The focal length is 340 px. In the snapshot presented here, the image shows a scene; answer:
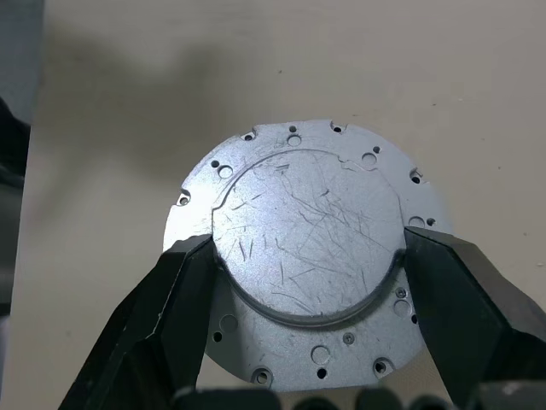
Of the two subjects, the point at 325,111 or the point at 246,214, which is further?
the point at 325,111

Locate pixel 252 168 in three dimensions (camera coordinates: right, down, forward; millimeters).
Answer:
(-5, -11, 103)

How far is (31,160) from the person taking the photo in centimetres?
16.6

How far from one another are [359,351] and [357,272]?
20mm

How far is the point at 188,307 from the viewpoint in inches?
2.90

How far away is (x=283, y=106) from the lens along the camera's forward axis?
167 mm

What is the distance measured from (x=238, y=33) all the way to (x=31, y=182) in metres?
0.13

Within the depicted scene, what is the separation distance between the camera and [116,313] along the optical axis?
0.06m

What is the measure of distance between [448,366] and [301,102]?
130 mm

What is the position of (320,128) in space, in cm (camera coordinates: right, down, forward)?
(1.7, -2.5, 10.9)

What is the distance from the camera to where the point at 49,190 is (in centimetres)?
15.9

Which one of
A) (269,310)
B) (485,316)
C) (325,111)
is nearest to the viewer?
(485,316)

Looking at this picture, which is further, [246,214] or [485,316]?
[246,214]

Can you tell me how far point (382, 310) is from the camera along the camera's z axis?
0.295 ft

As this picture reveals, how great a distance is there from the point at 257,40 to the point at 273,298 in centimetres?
15.0

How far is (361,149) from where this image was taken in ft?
0.34

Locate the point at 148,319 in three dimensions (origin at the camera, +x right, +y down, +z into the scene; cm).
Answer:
(-2.2, 2.1, 6.2)

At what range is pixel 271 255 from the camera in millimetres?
92

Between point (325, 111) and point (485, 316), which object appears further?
point (325, 111)

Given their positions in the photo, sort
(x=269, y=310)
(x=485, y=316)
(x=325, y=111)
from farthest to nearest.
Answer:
(x=325, y=111) > (x=269, y=310) > (x=485, y=316)

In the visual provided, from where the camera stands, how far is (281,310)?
8.7cm

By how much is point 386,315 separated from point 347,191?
0.04m
